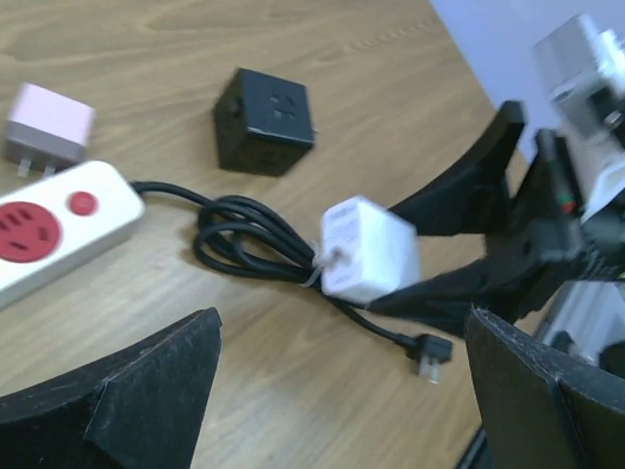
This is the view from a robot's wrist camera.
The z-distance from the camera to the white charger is 263 mm.
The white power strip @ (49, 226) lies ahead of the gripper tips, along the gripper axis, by 100 mm.
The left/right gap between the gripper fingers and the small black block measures 64 mm left.
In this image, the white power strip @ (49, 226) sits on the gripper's left.
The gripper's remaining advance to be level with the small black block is 216 mm.
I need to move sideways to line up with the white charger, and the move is 11 mm right.
